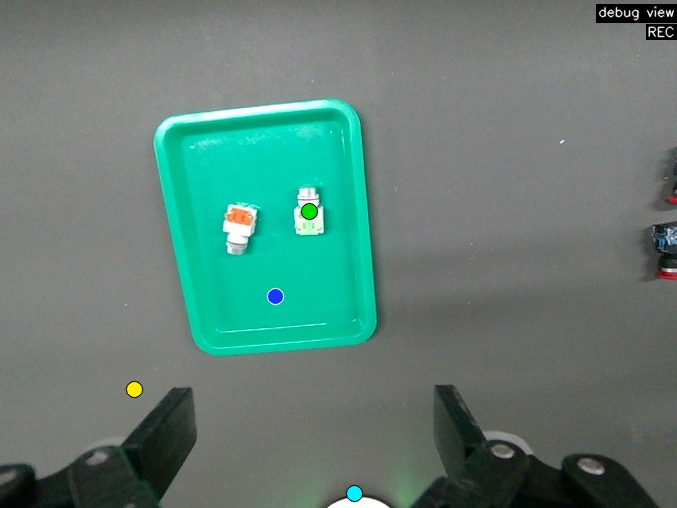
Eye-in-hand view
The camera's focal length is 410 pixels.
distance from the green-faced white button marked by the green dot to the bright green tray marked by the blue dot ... 0.139 m
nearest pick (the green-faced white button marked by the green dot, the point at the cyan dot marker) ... The green-faced white button marked by the green dot
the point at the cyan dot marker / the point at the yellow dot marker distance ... 0.396 m
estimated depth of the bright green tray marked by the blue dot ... 0.596 m
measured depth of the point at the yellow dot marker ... 0.638 m
